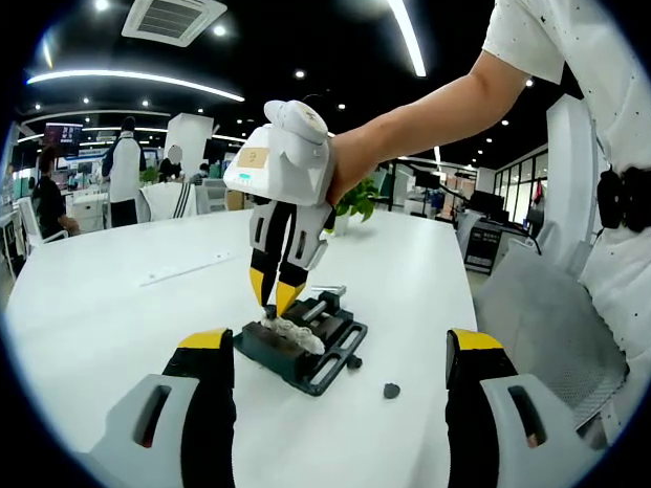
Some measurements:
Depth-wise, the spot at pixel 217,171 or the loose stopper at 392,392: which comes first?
The loose stopper at 392,392.

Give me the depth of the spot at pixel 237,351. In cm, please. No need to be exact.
24 cm.

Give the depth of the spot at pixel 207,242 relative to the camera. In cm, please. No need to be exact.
64 cm.

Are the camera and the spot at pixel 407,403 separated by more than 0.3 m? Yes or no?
No.

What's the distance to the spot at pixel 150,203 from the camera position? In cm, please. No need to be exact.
81 cm.

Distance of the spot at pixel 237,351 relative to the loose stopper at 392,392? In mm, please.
192 mm.

